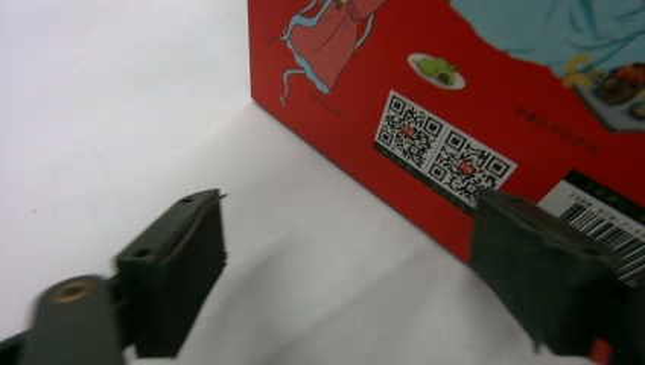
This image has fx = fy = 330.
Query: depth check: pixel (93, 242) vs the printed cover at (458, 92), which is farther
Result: Probably pixel (93, 242).
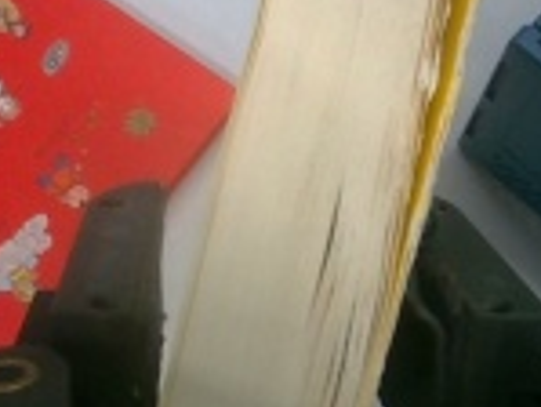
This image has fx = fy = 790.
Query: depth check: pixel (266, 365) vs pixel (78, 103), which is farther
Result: Probably pixel (78, 103).
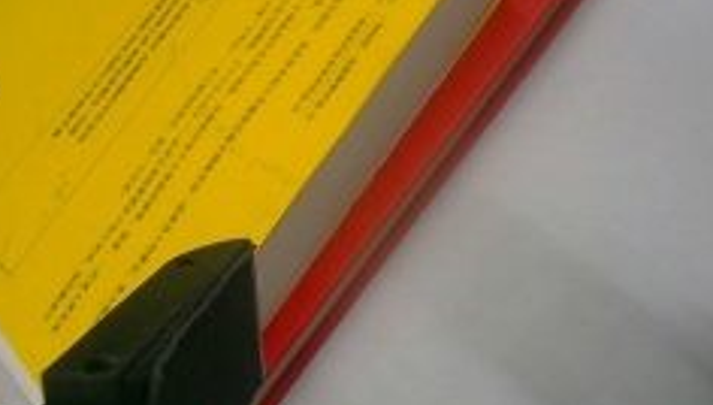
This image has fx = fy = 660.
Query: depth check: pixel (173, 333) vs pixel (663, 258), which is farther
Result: Probably pixel (663, 258).
